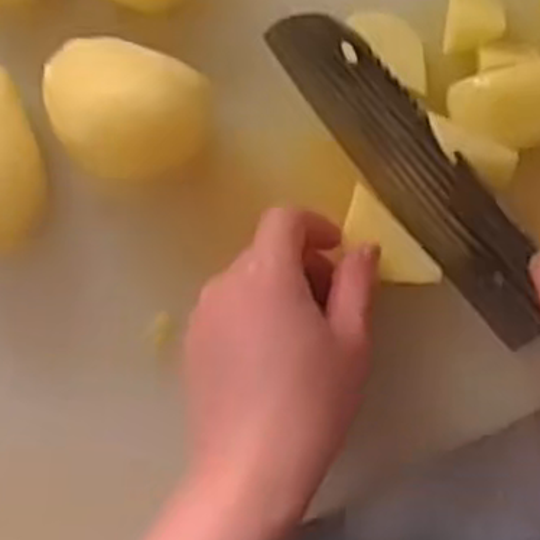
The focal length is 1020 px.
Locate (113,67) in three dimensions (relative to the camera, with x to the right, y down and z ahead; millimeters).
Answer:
(-64, -83, 419)

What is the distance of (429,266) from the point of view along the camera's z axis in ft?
1.408

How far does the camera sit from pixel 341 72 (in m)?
0.413

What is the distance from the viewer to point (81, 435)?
455 millimetres

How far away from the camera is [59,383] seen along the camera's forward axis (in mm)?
458

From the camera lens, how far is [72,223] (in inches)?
17.78

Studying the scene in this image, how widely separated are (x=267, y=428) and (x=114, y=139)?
5.31 inches

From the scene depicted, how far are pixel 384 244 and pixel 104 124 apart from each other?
126mm

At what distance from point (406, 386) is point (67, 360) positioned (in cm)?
15.0

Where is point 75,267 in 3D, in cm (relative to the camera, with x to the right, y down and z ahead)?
(-8.5, -0.1, 45.3)

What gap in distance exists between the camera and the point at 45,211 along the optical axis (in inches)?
17.80

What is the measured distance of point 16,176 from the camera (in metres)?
0.444

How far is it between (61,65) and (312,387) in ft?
0.580

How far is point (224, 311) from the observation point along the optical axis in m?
0.378

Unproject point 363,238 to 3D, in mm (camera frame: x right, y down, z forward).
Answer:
(40, -13, 433)

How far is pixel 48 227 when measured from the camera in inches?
17.77

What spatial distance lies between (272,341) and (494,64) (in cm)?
16.3
